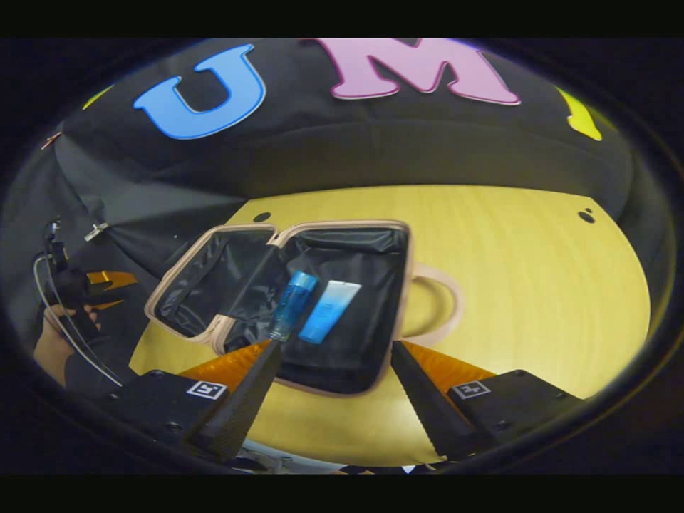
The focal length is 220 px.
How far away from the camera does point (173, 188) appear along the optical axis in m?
0.46

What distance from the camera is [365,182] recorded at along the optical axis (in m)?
0.54

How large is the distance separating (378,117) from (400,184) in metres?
0.23

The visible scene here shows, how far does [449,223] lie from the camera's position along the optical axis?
0.41 meters

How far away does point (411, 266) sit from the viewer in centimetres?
26.4

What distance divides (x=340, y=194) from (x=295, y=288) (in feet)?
1.12

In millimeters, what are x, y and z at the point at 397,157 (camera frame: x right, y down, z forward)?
(132, -266, 442)

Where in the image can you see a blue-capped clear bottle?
(293,303)

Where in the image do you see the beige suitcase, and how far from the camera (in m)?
(405, 285), 0.243 m

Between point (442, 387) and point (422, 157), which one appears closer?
point (442, 387)

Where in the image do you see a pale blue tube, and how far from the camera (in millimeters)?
[329,312], 278 millimeters

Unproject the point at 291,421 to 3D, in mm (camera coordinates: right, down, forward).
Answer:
(-62, 241, 190)

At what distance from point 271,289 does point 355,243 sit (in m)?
0.15

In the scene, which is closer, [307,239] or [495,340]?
[495,340]

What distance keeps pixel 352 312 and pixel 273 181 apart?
1.547 feet

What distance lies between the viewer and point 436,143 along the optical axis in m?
0.37

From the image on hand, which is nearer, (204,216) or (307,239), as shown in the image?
(307,239)

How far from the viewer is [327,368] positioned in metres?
0.23

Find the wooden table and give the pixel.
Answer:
(529, 285)

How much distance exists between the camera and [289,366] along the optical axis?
23.7cm

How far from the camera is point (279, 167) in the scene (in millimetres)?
505
